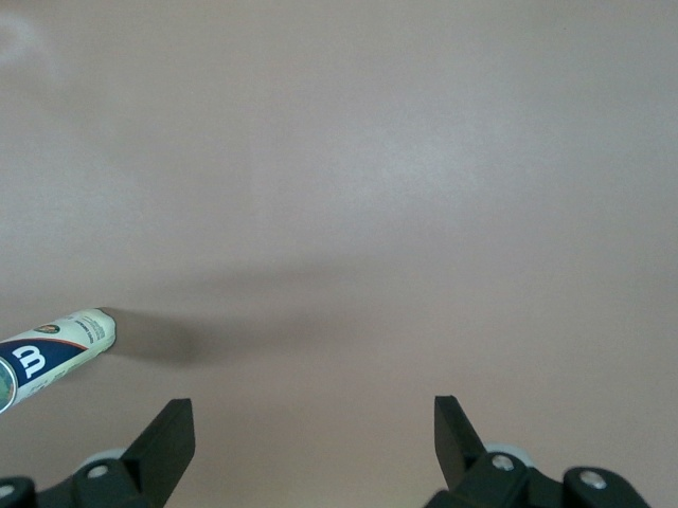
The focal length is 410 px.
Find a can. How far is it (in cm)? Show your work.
Position in the image: (40, 355)
Edge pixels: (34, 328), (63, 376)
Apparent span = √((63 - 34)² + (376 - 328)²) = 56 px
Physical span ≈ 7.1 cm
Depth = focal length · physical span / apparent span = 410 · 7.1 / 56 = 52.0 cm
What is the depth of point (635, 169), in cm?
59.7
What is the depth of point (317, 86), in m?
0.59
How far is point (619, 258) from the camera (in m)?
0.61
